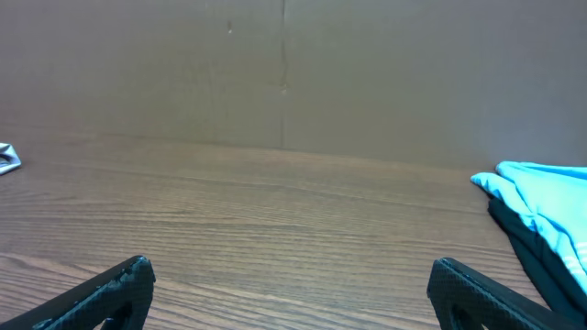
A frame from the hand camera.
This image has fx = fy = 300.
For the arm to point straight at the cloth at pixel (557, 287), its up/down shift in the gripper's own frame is 185 millimeters down.
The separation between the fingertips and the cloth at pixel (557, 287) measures 382 millimeters.
